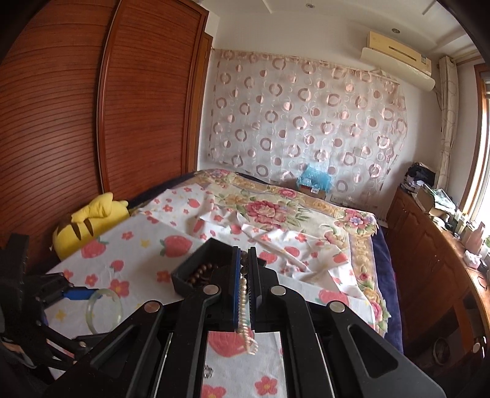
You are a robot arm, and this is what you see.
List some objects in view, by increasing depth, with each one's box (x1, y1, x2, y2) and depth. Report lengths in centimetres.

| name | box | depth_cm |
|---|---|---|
| black box | [171, 238, 266, 298] | 38.4 |
| patterned curtain | [208, 50, 407, 211] | 188.1 |
| blue plastic bag | [296, 164, 332, 192] | 195.4 |

